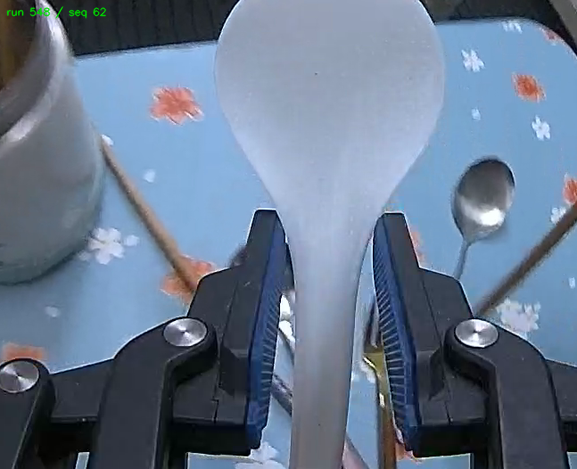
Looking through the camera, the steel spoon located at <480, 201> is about 326 millimeters away.
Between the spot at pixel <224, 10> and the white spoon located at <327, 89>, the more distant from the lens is the spot at pixel <224, 10>.
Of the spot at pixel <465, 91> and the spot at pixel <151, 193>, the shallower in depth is the spot at pixel <151, 193>.
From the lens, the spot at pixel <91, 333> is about 259 millimeters away.
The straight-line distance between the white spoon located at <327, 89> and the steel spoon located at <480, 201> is 232 millimeters.
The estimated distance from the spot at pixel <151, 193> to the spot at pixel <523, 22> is 335 millimeters.
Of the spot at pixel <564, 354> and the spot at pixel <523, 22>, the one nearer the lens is the spot at pixel <564, 354>.
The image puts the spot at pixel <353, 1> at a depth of 118 millimeters.
